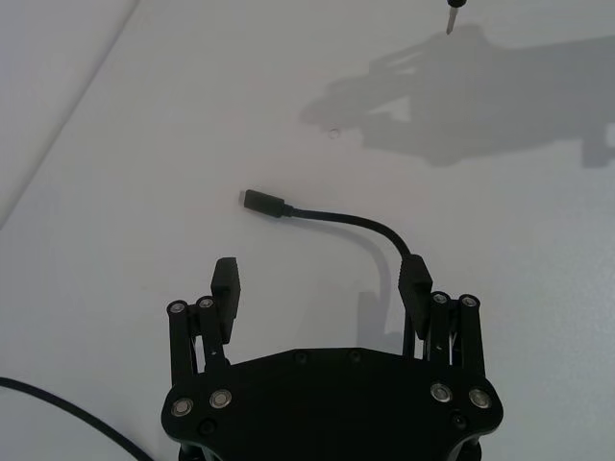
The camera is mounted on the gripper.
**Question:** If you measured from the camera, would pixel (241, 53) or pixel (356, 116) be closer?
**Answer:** pixel (356, 116)

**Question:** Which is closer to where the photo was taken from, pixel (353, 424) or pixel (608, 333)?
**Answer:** pixel (353, 424)

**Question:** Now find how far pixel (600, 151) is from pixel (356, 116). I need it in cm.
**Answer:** 13.3

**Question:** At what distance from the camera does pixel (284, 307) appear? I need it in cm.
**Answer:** 21.8

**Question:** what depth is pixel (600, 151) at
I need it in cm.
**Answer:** 19.2

